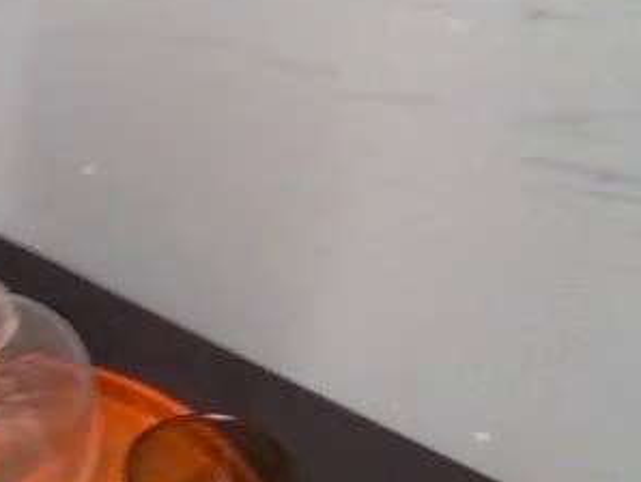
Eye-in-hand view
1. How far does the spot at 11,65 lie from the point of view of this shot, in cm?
57.4 cm
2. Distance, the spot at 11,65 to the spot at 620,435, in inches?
17.4 in
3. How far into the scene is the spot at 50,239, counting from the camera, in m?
0.606 m
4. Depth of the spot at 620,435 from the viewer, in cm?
40.5 cm
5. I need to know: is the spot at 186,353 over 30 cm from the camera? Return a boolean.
true
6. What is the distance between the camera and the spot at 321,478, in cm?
42.0 cm
